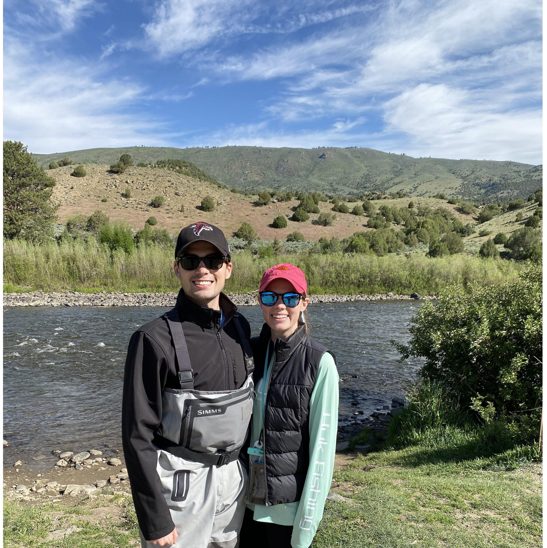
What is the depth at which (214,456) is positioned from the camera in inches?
71.9

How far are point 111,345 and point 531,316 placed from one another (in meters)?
10.2

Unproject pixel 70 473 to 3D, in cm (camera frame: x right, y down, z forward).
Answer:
(-245, 241, 514)

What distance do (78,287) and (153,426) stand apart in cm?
2188

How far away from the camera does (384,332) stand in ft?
45.6

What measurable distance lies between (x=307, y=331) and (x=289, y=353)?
0.75ft

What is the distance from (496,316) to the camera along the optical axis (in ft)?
18.1

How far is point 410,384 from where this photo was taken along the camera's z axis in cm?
759

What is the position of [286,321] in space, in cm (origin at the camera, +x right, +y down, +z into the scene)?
(6, 23, 209)

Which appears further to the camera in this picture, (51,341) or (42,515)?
(51,341)

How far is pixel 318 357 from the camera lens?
6.40ft

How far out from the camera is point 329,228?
1679 inches

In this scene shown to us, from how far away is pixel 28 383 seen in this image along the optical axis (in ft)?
28.3

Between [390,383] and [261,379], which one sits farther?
[390,383]

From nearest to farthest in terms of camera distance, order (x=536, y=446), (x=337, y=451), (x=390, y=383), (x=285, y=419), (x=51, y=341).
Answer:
(x=285, y=419)
(x=536, y=446)
(x=337, y=451)
(x=390, y=383)
(x=51, y=341)

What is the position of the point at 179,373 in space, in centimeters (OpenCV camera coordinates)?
(-38, 41, 173)

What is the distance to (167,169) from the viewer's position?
197ft

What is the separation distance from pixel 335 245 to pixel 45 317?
68.7 feet

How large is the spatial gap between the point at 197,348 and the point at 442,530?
2.64m

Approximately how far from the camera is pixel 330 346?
38.6 ft

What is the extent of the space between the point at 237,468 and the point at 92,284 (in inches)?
875

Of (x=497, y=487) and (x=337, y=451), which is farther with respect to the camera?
(x=337, y=451)

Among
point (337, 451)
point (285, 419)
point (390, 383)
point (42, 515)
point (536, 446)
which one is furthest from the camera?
point (390, 383)
